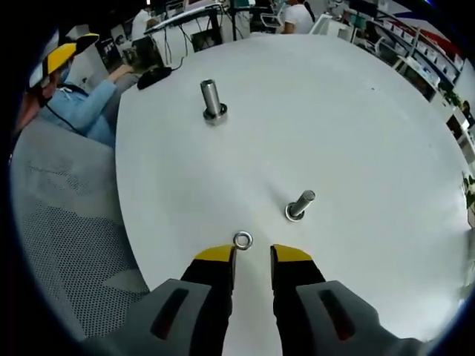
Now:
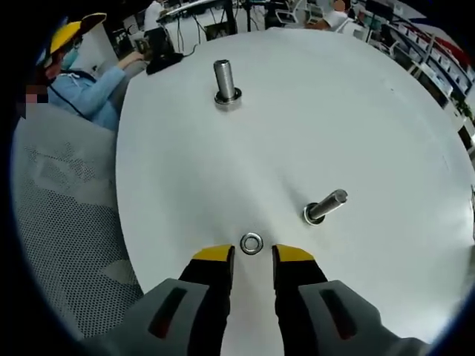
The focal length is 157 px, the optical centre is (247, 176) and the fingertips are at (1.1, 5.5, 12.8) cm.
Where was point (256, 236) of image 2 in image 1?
[246, 234]
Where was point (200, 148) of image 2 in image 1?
[192, 161]
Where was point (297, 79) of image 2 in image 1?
[279, 89]
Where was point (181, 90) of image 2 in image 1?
[172, 106]
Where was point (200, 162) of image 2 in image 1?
[193, 173]
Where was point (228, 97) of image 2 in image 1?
[215, 113]
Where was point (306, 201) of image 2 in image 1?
[286, 201]
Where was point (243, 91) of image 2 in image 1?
[228, 105]
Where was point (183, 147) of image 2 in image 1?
[177, 160]
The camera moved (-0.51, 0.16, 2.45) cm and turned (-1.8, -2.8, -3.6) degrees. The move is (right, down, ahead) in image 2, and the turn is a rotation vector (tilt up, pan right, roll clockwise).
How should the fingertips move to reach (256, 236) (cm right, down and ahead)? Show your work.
In image 1: (246, 234)
Lens distortion: small
With the camera's turn undone = (246, 234) rotated by (1.8, 2.8, 3.6) degrees = (250, 229)
Shift in y = 229 - 236 = -7 px, too small to triangulate
Depth by eye ~ 12.7 cm
Right of the camera ~ 0.7 cm
Down from the camera ~ 5.1 cm
Offset = (right, down, depth) - fingertips = (0.7, 5.1, 12.7) - (1.1, 5.5, 12.8) = (-0.4, -0.4, -0.1) cm
Between the fingers? yes
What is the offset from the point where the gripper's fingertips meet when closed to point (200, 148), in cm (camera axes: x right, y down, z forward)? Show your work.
In image 1: (192, 161)
Lens distortion: small
With the camera's turn undone = (192, 161) rotated by (1.8, 2.8, 3.6) degrees = (201, 153)
Shift in y = 153 - 148 = 5 px, too small to triangulate
Depth by eye ~ 17.1 cm
Right of the camera ~ -5.4 cm
Down from the camera ~ -3.2 cm
Offset = (right, down, depth) - fingertips = (-5.4, -3.2, 17.1) - (1.1, 5.5, 12.8) = (-6.5, -8.7, 4.3) cm
Between the fingers? no
